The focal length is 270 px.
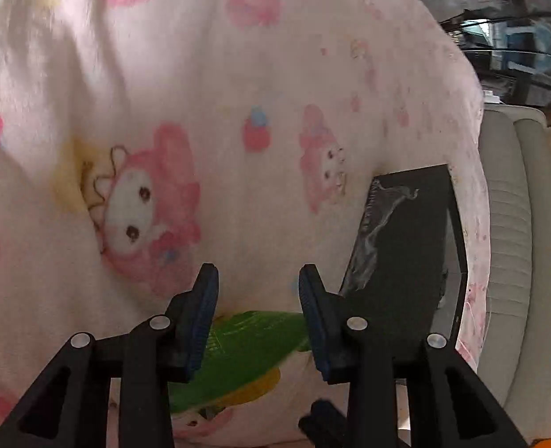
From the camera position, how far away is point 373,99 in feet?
1.036

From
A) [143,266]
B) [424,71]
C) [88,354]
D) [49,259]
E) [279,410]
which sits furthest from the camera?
[424,71]

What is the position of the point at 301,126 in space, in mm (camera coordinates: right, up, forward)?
(22, 78, 209)

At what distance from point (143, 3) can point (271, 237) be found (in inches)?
6.79

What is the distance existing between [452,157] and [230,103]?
662 millimetres

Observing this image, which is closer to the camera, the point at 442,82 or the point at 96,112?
the point at 96,112

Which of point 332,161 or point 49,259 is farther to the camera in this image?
point 332,161

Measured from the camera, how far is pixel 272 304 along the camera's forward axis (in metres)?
0.193

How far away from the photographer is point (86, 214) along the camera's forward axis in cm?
10.1

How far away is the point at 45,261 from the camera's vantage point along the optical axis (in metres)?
0.086

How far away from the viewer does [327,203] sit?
0.781 feet

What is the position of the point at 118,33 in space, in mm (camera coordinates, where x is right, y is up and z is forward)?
(-79, 97, 97)

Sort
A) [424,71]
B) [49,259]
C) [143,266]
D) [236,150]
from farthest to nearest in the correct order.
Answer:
[424,71] → [236,150] → [143,266] → [49,259]

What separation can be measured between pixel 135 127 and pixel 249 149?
75 millimetres

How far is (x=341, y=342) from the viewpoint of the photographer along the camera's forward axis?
77 mm

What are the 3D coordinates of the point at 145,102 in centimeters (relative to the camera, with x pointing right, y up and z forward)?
(-6.5, 6.1, 11.7)

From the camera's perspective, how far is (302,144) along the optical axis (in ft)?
0.688

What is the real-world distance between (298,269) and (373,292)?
3.45 inches

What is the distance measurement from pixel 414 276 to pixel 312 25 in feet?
0.854

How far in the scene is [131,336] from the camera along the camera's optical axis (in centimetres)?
6.8

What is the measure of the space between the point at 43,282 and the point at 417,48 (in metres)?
0.814

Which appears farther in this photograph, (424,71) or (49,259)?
(424,71)

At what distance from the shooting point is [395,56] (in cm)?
40.3
